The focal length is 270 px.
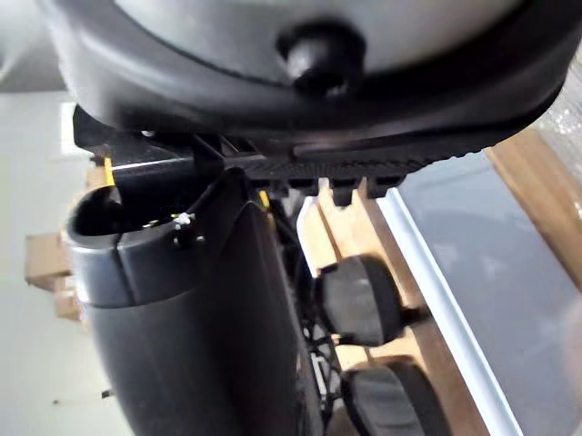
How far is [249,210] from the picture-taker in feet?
0.234

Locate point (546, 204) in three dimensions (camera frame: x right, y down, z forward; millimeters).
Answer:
(445, -32, 488)

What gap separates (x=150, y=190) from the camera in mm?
61

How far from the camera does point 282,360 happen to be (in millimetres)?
77

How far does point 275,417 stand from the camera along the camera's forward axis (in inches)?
2.87

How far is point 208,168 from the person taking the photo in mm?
64

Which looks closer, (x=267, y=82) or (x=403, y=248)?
(x=267, y=82)

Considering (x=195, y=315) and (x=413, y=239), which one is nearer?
(x=195, y=315)

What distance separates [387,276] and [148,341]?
380 mm

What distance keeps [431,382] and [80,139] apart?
0.451 m

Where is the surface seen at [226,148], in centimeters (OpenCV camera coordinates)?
(-1.7, -1.8, 6.8)

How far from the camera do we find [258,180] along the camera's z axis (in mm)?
81

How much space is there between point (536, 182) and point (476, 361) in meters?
0.378

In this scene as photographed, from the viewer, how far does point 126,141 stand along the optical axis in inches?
2.37

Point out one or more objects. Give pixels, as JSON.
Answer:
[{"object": "housings", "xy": [358, 301]}]

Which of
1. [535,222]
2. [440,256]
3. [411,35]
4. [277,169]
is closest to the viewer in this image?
[411,35]

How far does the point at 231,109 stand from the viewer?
0.050 meters
